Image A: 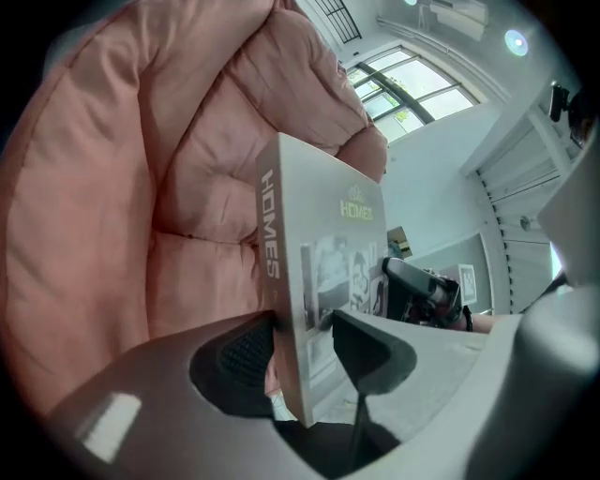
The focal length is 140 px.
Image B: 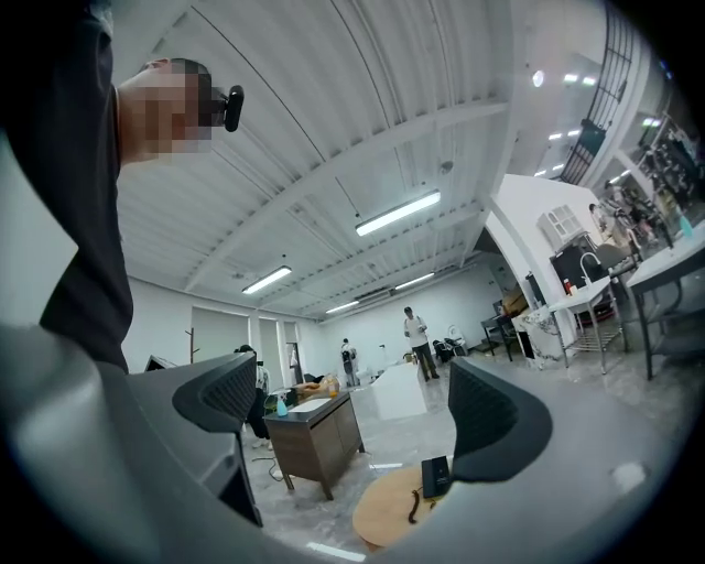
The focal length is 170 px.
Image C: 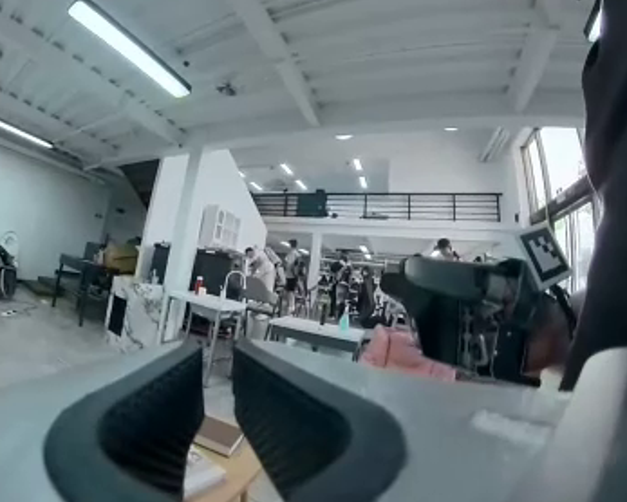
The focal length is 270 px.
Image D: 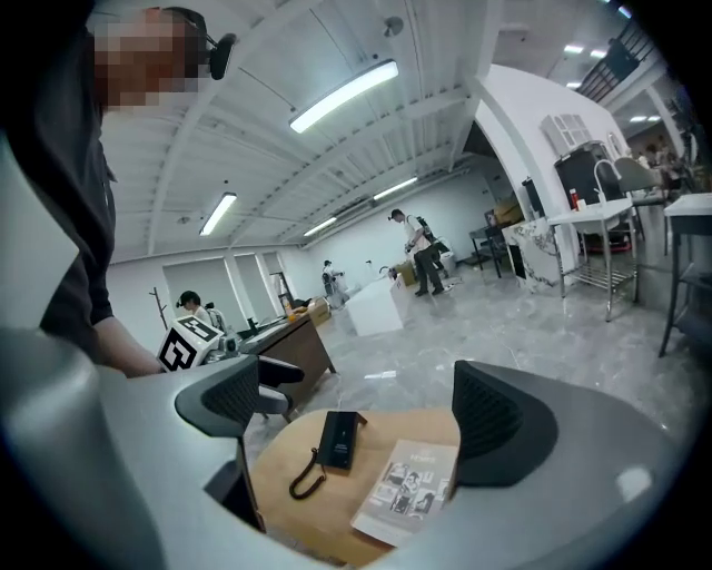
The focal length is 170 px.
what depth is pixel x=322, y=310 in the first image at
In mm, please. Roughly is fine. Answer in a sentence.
The camera sees pixel x=322, y=310 in the first image at a depth of 98 millimeters.

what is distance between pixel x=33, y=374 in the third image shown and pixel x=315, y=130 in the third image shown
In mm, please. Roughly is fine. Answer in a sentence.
Pixel x=33, y=374 in the third image shown and pixel x=315, y=130 in the third image shown are 3357 millimeters apart.

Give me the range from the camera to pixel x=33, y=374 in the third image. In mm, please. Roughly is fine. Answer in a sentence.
The estimated depth of pixel x=33, y=374 in the third image from the camera is 1270 millimeters.

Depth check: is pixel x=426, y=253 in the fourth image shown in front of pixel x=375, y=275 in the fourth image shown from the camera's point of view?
Yes.

